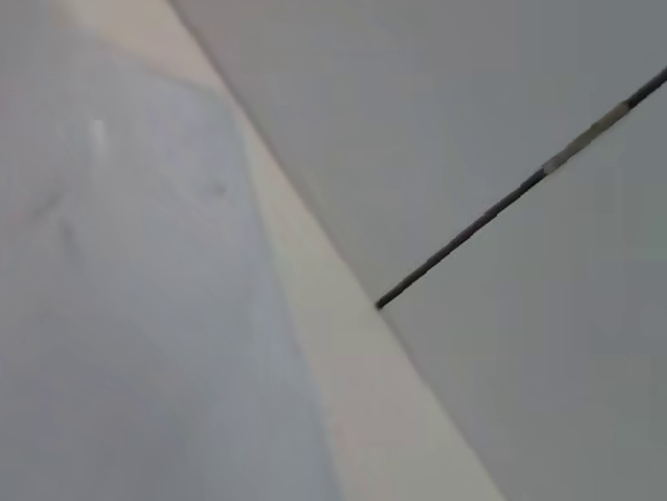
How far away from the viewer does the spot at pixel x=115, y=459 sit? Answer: Roughly 31.4 centimeters from the viewpoint.
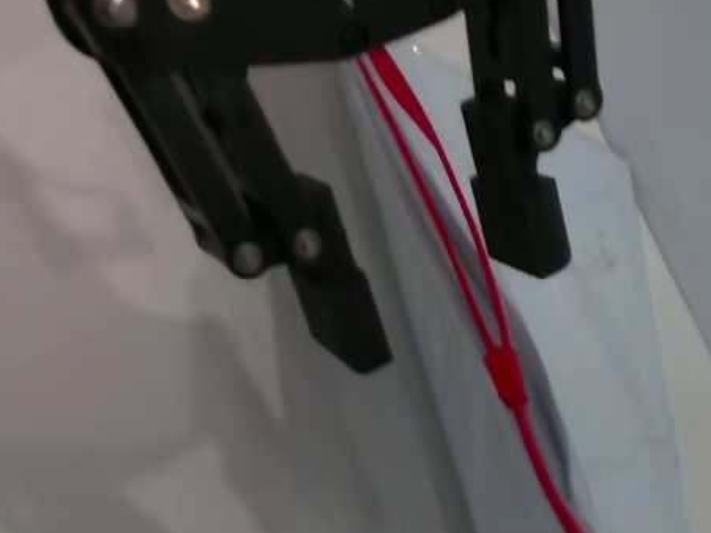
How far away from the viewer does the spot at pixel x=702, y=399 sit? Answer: Roughly 40.7 centimeters from the viewpoint.
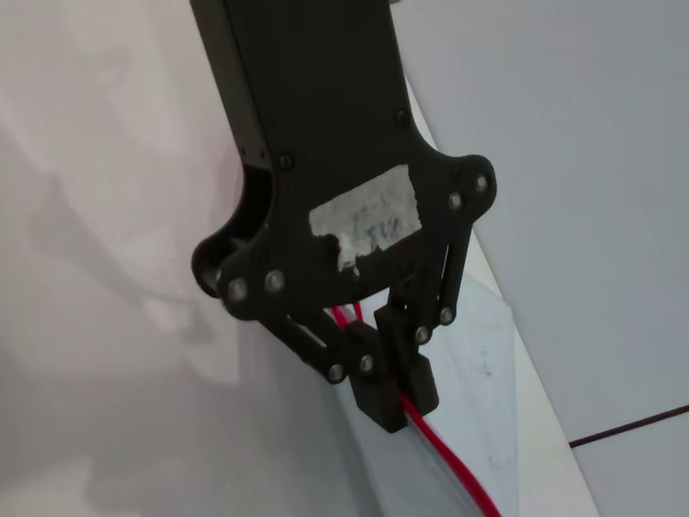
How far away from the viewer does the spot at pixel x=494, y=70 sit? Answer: Roughly 47.7 centimeters from the viewpoint.
